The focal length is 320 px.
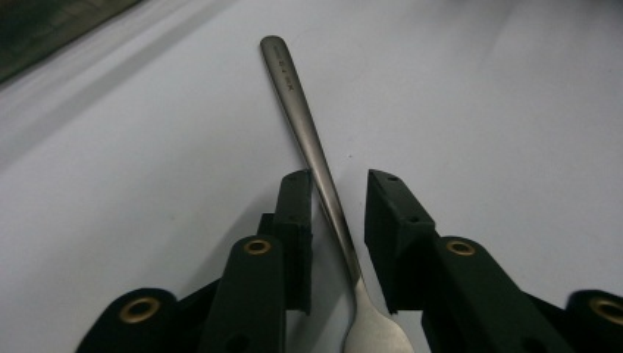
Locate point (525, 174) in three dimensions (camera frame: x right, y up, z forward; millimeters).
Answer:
(97, 1, 144)

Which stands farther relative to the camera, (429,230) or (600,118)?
(600,118)

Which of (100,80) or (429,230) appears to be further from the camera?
(100,80)

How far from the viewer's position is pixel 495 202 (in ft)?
0.442

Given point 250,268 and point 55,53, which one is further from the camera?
point 55,53

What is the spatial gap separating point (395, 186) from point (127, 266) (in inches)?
3.50

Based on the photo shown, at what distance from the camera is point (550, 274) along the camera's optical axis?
12.3 cm

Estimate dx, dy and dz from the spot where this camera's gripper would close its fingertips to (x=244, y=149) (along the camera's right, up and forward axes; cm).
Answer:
(-3.7, 1.9, 1.6)

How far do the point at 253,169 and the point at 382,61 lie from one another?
9.2 cm

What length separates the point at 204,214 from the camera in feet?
0.378

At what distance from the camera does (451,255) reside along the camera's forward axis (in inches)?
2.59

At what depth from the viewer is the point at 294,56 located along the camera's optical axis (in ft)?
0.519

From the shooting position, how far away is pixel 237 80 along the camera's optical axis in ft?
0.479

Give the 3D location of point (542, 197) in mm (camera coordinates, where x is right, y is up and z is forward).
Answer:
(102, -9, 139)

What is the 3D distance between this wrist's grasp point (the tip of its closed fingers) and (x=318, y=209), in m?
0.011

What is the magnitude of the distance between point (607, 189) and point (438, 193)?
0.277 feet

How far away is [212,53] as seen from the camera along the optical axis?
0.151 m

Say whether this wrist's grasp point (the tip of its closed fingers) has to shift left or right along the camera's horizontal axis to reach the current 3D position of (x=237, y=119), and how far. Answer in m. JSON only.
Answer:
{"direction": "left", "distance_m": 0.041}

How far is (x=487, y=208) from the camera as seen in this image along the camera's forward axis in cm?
13.3

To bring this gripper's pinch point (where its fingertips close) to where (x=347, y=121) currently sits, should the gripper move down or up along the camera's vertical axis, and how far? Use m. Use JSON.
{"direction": "up", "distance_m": 0.032}

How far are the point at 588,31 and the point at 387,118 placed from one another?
167mm

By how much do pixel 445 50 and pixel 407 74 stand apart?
0.110 feet

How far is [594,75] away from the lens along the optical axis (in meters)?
0.184

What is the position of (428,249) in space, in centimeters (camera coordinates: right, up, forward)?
(2.6, -1.6, 7.2)

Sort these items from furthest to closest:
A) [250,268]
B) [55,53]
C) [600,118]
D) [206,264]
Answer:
[600,118] → [55,53] → [206,264] → [250,268]

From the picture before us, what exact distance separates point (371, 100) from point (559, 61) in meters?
0.127

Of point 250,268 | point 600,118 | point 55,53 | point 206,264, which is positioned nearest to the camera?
point 250,268
